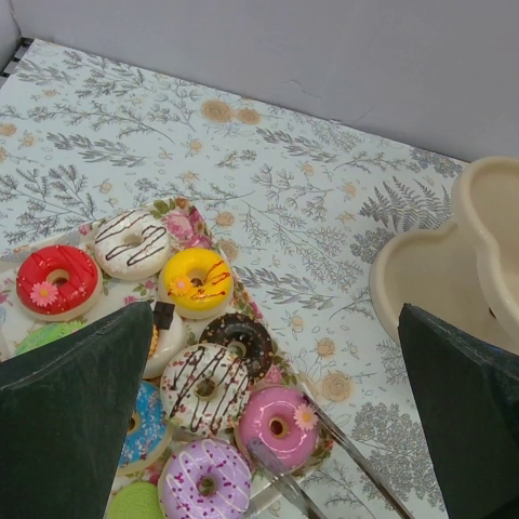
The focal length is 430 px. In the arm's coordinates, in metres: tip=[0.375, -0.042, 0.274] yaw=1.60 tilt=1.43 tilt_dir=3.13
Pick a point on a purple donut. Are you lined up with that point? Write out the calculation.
Purple donut: at (205, 478)
Spot straight below the gripper: (209, 423)
Error right in the picture ≈ 0.004 m
Error up in the picture ≈ -0.035 m
Picture right, in the arm's axes = (cos(yaw), sin(yaw)) = (cos(1.60), sin(1.60)) = (-0.029, 1.000)
Picture up, in the arm's axes = (-sin(yaw), cos(yaw)) = (-1.000, -0.029)
Move = error right × picture right + error up × picture up = 0.004 × (-0.029, 1.000) + (-0.035) × (-1.000, -0.029) = (0.035, 0.005) m
New position = tip + move = (0.375, -0.042) + (0.035, 0.005) = (0.410, -0.037) m
Length of the move = √(0.035² + 0.005²) = 0.035 m
Lined up (within 0.02 m)? 0.035 ≥ 0.02, so no
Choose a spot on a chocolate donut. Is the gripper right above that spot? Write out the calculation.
Chocolate donut: at (237, 332)
Spot straight below the gripper: (209, 423)
Error right in the picture ≈ 0.019 m
Error up in the picture ≈ 0.078 m
Picture right, in the arm's axes = (cos(yaw), sin(yaw)) = (cos(1.60), sin(1.60)) = (-0.029, 1.000)
Picture up, in the arm's axes = (-sin(yaw), cos(yaw)) = (-1.000, -0.029)
Move = error right × picture right + error up × picture up = 0.019 × (-0.029, 1.000) + 0.078 × (-1.000, -0.029) = (-0.079, 0.017) m
New position = tip + move = (0.375, -0.042) + (-0.079, 0.017) = (0.296, -0.025) m
Length of the move = √((-0.079)² + 0.017²) = 0.081 m
Lined up (within 0.02 m)? 0.081 ≥ 0.02, so no
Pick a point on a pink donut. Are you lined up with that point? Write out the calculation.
Pink donut: at (268, 418)
Spot straight below the gripper: (209, 423)
Error right in the picture ≈ 0.049 m
Error up in the picture ≈ 0.009 m
Picture right, in the arm's axes = (cos(yaw), sin(yaw)) = (cos(1.60), sin(1.60)) = (-0.029, 1.000)
Picture up, in the arm's axes = (-sin(yaw), cos(yaw)) = (-1.000, -0.029)
Move = error right × picture right + error up × picture up = 0.049 × (-0.029, 1.000) + 0.009 × (-1.000, -0.029) = (-0.010, 0.049) m
New position = tip + move = (0.375, -0.042) + (-0.010, 0.049) = (0.365, 0.007) m
Length of the move = √((-0.010)² + 0.049²) = 0.050 m
Lined up (within 0.02 m)? 0.050 ≥ 0.02, so no
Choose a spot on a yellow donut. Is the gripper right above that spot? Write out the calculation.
Yellow donut: at (196, 280)
Spot straight below the gripper: (209, 423)
Error right in the picture ≈ -0.020 m
Error up in the picture ≈ 0.136 m
Picture right, in the arm's axes = (cos(yaw), sin(yaw)) = (cos(1.60), sin(1.60)) = (-0.029, 1.000)
Picture up, in the arm's axes = (-sin(yaw), cos(yaw)) = (-1.000, -0.029)
Move = error right × picture right + error up × picture up = -0.020 × (-0.029, 1.000) + 0.136 × (-1.000, -0.029) = (-0.135, -0.024) m
New position = tip + move = (0.375, -0.042) + (-0.135, -0.024) = (0.240, -0.066) m
Length of the move = √((-0.135)² + (-0.024)²) = 0.137 m
Lined up (within 0.02 m)? 0.137 ≥ 0.02, so no
